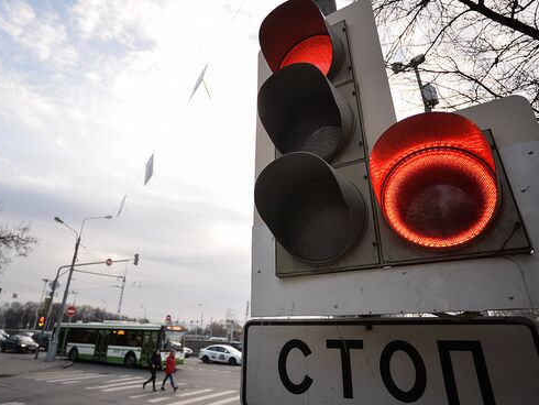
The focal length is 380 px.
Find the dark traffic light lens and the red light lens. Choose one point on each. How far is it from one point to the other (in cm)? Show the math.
Dark traffic light lens: at (310, 207), depth ≈ 95.6 cm
Red light lens: at (435, 179), depth ≈ 89.1 cm
Offset across the image ≈ 29.6 cm
Depth offset = 95.6 − 89.1 = 6.5 cm
Total distance = √(offset across the image² + depth offset²) = √(29.6² + 6.5²) = 30.3 cm
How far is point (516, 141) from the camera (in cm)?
89.5
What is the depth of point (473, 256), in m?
0.87
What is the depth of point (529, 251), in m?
0.85
